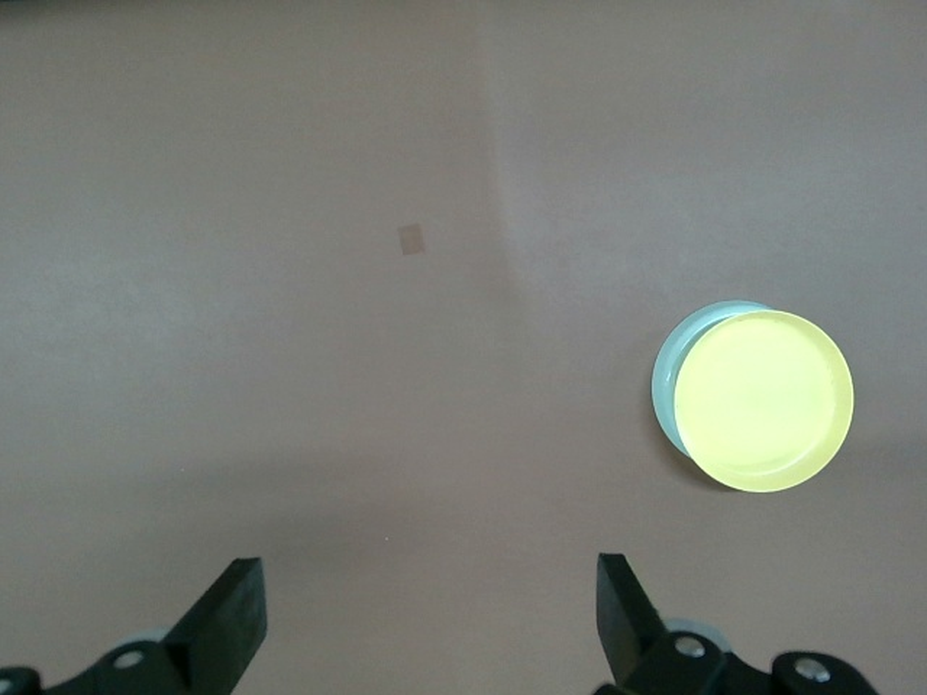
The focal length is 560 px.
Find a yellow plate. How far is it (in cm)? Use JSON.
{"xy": [764, 387], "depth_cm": 56.4}
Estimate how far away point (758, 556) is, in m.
0.60
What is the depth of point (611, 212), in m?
0.59
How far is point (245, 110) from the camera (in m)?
0.58
